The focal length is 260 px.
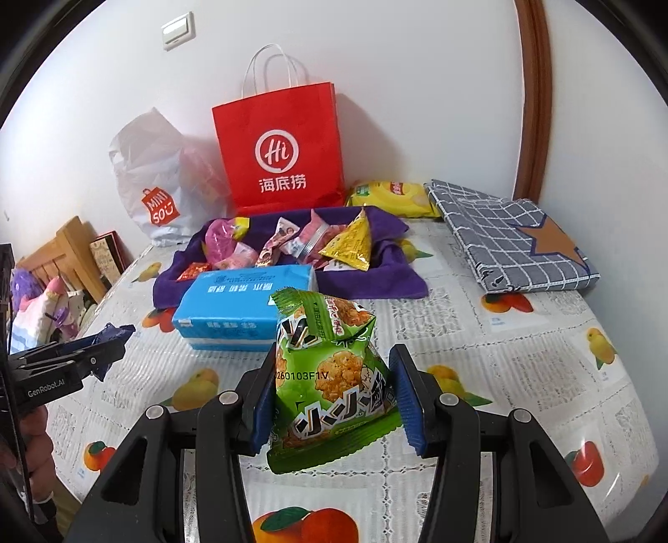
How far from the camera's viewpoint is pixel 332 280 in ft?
1.015

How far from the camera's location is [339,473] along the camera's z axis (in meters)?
0.159

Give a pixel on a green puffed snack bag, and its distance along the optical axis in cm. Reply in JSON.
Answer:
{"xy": [329, 376], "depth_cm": 8.5}

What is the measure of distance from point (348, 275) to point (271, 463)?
0.795ft

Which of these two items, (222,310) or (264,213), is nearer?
(222,310)

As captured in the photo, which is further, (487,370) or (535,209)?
(535,209)

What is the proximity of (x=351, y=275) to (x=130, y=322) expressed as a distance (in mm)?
364

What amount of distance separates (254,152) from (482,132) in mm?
497

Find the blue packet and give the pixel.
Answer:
(112,334)

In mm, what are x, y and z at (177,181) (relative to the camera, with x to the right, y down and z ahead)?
(-319, -203, 404)

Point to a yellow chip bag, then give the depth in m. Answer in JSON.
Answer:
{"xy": [388, 196], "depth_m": 0.481}

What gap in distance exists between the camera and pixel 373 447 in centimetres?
17.4

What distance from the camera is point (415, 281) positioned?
0.317m

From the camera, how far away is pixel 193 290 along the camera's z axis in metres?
0.267

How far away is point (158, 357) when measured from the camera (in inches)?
10.29

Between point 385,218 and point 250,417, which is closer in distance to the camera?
point 250,417

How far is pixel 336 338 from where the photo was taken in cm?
9.2

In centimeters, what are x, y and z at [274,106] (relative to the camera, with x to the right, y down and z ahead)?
(-11.1, -30.5, 35.7)

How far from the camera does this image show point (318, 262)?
13.58 inches

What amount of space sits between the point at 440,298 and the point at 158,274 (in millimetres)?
498
